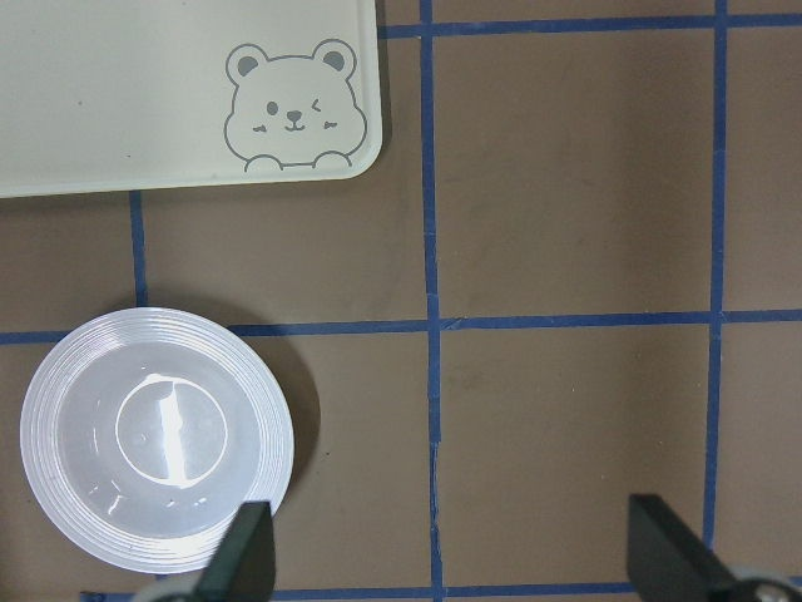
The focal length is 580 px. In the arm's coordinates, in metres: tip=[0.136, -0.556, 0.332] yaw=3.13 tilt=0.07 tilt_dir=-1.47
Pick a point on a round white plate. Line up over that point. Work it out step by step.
Round white plate: pixel (154, 427)
Where the gripper would land: (422, 354)
Offset right in the picture ≈ -0.230 m
Offset up in the picture ≈ -0.058 m
Picture right, in the arm's axes = (cos(yaw), sin(yaw)) = (cos(3.13), sin(3.13)) = (-1.000, 0.012)
Picture up, in the arm's axes = (-sin(yaw), cos(yaw)) = (-0.012, -1.000)
Move = offset right × picture right + offset up × picture up = -0.230 × (-1.000, 0.012) + (-0.058) × (-0.012, -1.000) = (0.231, 0.055) m
Goal = tip + move = (0.136, -0.556) + (0.231, 0.055) = (0.367, -0.501) m
Distance to move = √(0.231² + 0.055²) = 0.237 m
Lined up before moving (within 0.02 m)? 0.237 ≥ 0.02, so no
